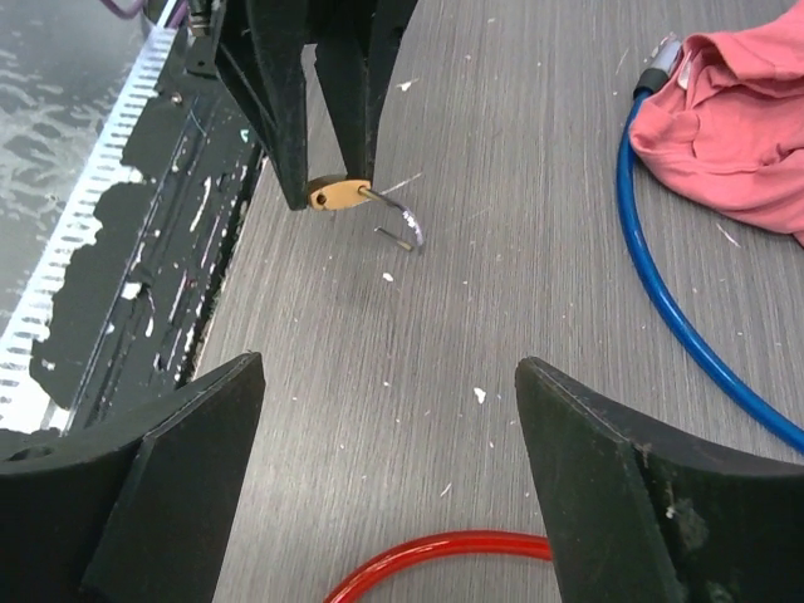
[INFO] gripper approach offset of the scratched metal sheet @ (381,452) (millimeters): 48
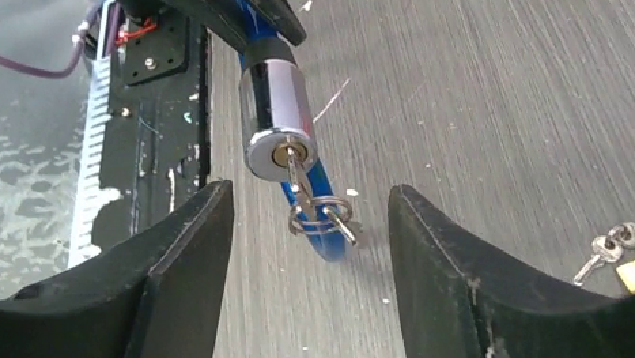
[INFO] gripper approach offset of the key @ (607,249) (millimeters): 60
